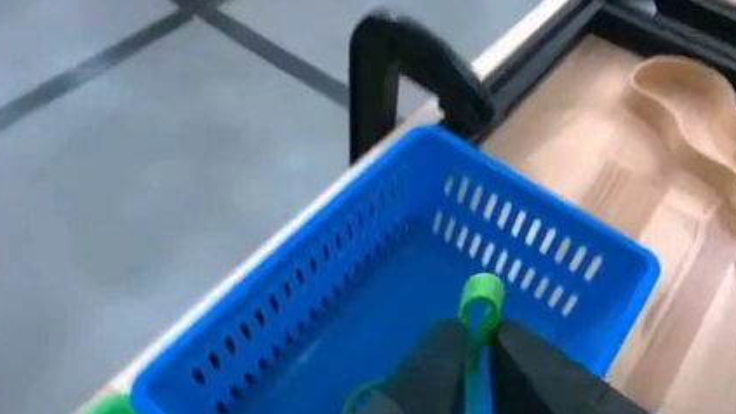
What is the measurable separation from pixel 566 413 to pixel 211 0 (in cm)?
198.9

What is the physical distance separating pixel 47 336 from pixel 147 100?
0.684m

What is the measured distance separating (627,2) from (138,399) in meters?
0.366

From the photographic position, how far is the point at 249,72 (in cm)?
165.6

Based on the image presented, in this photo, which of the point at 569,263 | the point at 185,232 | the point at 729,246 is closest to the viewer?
the point at 569,263

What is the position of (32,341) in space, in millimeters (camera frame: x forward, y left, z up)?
(1160, 655, -267)

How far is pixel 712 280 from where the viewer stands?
25.6 centimetres

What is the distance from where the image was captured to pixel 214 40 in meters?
1.744

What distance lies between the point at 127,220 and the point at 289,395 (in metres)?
1.233

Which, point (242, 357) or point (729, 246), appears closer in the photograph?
point (242, 357)

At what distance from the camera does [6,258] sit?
1283mm

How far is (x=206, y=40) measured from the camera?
174.3 cm

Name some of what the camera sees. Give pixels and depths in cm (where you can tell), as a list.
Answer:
- green rubber band (479, 305)
- blue basket (324, 329): 23.6 cm

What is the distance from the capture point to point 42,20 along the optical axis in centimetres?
180.0

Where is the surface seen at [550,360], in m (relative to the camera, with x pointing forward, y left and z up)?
(0.080, -0.027, -0.023)

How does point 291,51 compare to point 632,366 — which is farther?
point 291,51

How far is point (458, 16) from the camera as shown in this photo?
1.834 m

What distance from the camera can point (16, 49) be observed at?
5.622ft
